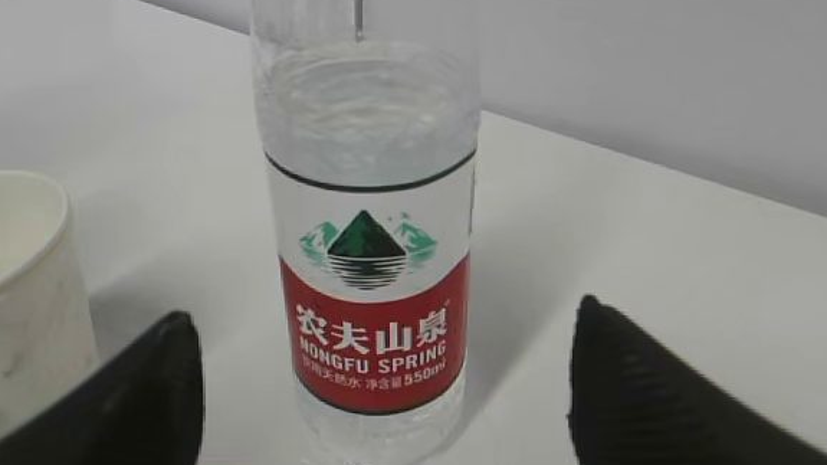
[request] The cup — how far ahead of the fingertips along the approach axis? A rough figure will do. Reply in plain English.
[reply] 9 cm ahead.
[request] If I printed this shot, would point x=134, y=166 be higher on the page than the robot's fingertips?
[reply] Yes.
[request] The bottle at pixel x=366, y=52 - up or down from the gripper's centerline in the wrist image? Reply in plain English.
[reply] The answer is up.
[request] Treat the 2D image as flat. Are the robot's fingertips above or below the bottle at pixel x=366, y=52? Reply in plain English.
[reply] In the 2D image, the robot's fingertips are below the bottle at pixel x=366, y=52.
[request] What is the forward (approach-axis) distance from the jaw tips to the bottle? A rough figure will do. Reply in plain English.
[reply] Roughly 8 cm ahead of the tips.
